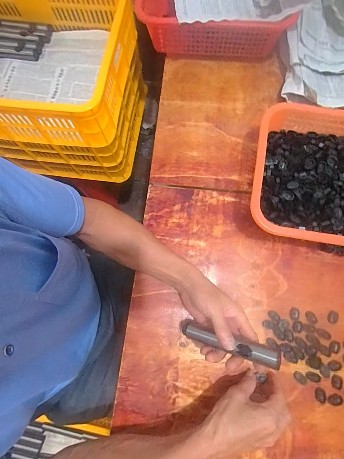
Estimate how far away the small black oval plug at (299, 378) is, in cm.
37.8
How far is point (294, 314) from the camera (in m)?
0.399
